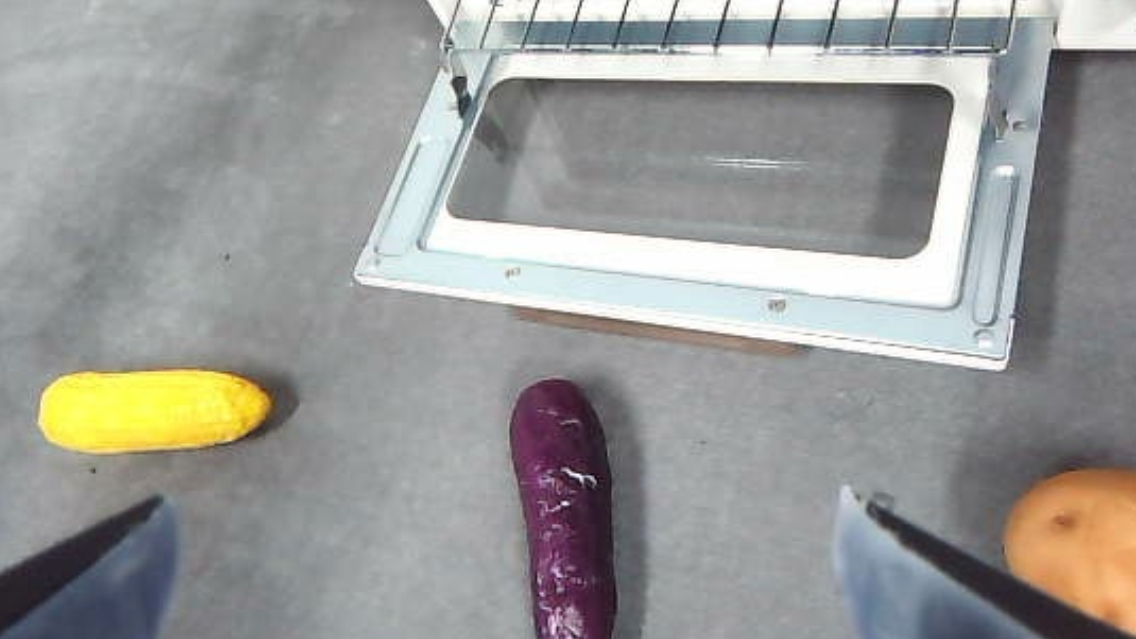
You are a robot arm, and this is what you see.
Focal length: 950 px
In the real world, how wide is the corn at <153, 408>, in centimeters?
Roughly 4.1cm.
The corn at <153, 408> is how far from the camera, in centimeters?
Roughly 48.1cm.
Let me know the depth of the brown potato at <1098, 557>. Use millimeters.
Roughly 304mm.
